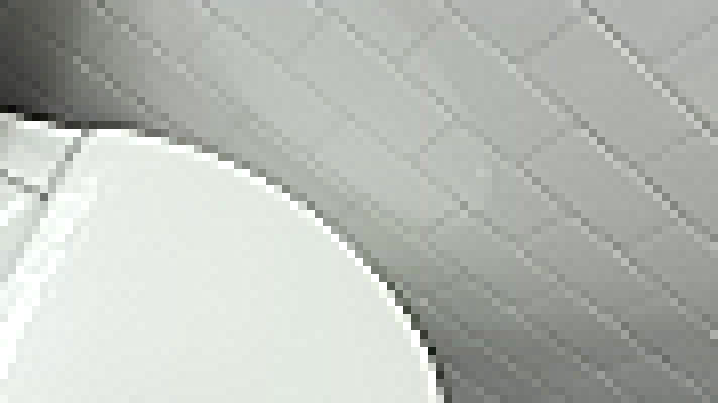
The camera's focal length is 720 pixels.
(1) What's the z-distance of pixel 141,44 from the camera (metres)? Leave out the unit.
Solution: 0.732
(2) is pixel 318,60 further away than 0.4m from cam
Solution: Yes.
(3) I'd like the distance from the camera to pixel 149,165. Give it in metres. Leave out the unit.
Solution: 0.695
(4) Depth to pixel 609,132, please. Give it in metres. Leave out the unit.
Solution: 0.648
(5) What's the range from the camera to pixel 480,84 (metres)? Leave out the unit.
Solution: 0.654
(6) How far off is pixel 141,44 from pixel 302,278 (metres)? Leave out the unit.
Solution: 0.278
(7) pixel 302,278 vs pixel 157,366, which is further away
Solution: pixel 302,278
(8) I need the actual distance from pixel 149,165 to pixel 157,366, not the on-screen one. Give it in metres. Leave out the unit.
Solution: 0.200
